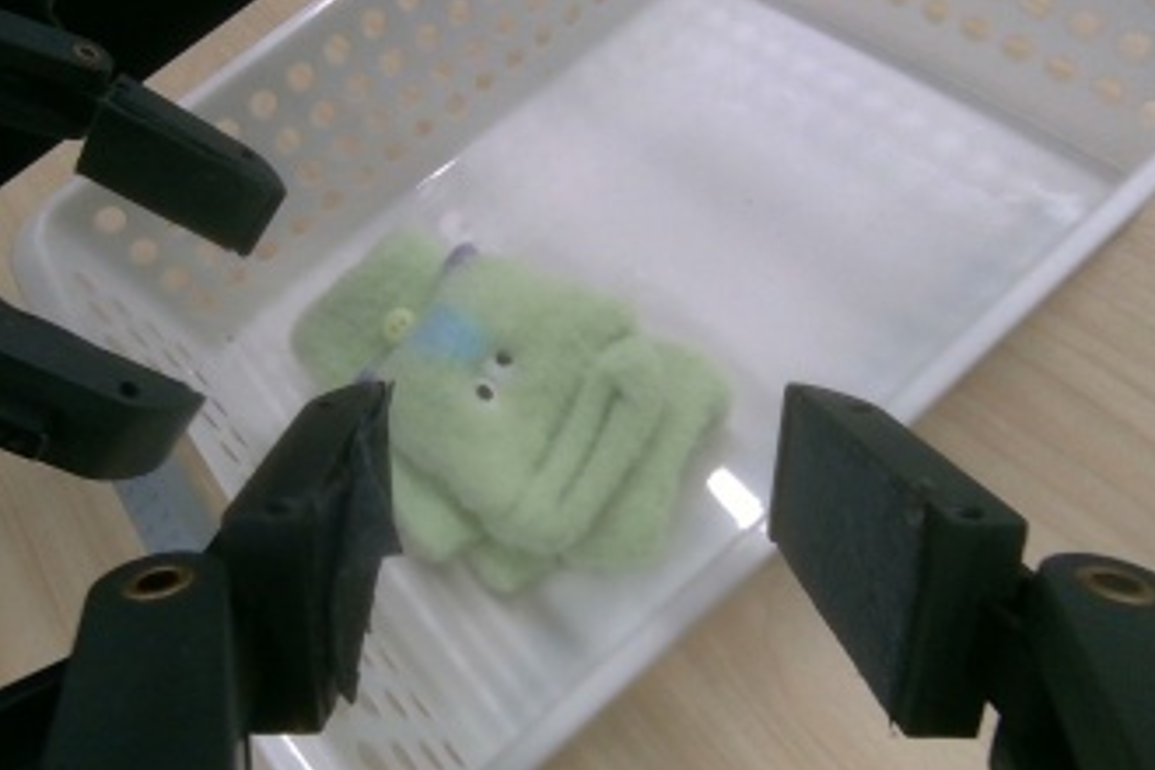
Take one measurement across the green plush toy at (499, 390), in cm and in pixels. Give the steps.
Real span ≈ 8.3 cm
Edges: (427, 559), (547, 279)
Span in the image = √((547 − 427)² + (559 − 279)²) = 305 px
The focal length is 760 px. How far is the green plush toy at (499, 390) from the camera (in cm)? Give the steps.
Distance from the camera = focal length × real span / span in the image = 760 × 8.3 / 305 = 20.7 cm
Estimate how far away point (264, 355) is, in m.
0.280
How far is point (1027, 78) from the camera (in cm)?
23.8
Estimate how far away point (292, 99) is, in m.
0.246
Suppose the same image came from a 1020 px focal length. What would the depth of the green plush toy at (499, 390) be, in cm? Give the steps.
Distance from the camera = focal length × real span / span in the image = 1020 × 8.3 / 305 = 27.8 cm
